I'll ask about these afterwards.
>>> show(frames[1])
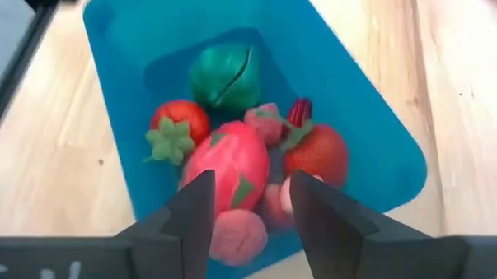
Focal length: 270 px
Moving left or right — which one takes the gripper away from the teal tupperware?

right

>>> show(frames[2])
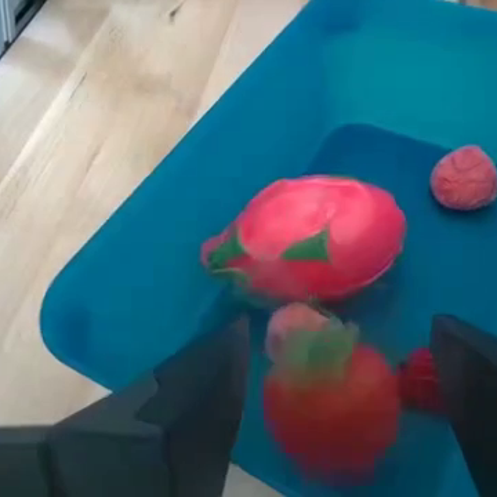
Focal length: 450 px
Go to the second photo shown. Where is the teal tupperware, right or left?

right

